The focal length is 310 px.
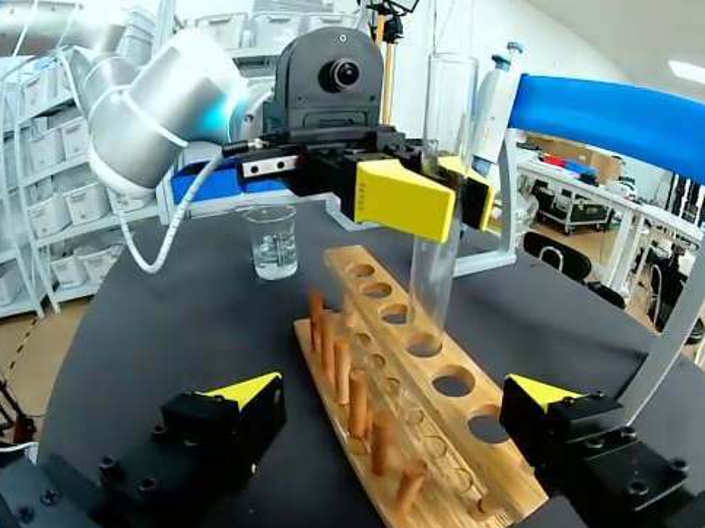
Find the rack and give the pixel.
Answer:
[426,477]

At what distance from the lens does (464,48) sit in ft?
7.180

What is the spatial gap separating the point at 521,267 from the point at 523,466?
380 millimetres

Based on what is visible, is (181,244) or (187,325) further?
(181,244)

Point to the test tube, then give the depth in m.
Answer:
[441, 178], 0.116 m

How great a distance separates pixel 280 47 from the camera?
137.9 centimetres

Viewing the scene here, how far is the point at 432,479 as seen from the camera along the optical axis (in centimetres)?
14.7

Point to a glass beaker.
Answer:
(270,239)

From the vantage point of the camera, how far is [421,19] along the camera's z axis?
1.944 meters

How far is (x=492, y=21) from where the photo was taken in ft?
6.894

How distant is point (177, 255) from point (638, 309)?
253.8 cm

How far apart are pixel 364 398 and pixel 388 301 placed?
65 mm

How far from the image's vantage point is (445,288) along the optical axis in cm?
13.7

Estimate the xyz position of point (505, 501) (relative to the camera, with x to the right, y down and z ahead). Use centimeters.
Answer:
(5.3, 8.9, 7.8)

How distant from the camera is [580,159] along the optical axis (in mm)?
2285

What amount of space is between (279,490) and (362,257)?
0.619 ft

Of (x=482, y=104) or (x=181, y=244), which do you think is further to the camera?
(x=181, y=244)

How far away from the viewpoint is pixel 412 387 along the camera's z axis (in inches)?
5.44

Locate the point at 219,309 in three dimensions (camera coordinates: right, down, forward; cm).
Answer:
(-15.6, 5.2, 33.4)

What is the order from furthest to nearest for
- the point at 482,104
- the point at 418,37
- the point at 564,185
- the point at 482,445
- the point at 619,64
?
the point at 619,64
the point at 418,37
the point at 564,185
the point at 482,104
the point at 482,445
